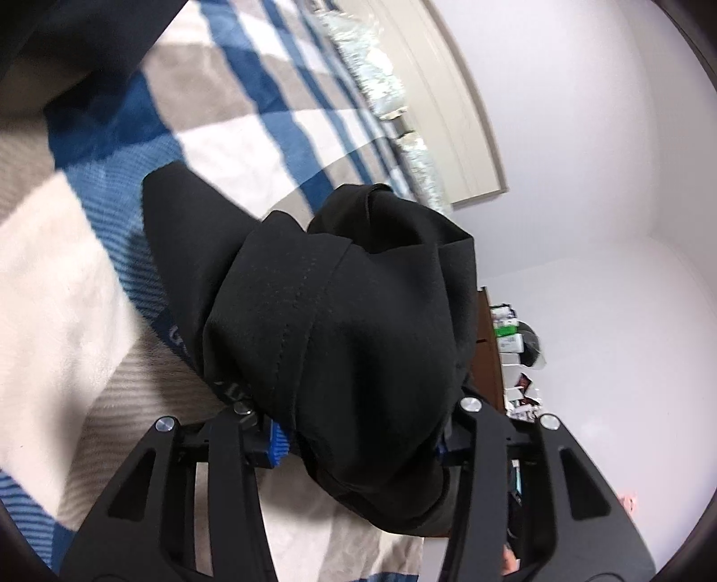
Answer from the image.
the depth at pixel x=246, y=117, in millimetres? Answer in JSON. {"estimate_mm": 292}
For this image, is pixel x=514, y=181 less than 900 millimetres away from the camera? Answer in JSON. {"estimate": false}
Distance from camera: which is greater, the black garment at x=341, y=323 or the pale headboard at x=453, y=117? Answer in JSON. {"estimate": "pale headboard"}
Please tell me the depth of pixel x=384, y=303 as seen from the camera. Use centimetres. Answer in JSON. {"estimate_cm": 8}
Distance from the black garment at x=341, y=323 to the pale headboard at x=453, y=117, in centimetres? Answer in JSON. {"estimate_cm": 180}
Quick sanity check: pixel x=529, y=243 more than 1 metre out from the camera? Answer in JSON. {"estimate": true}
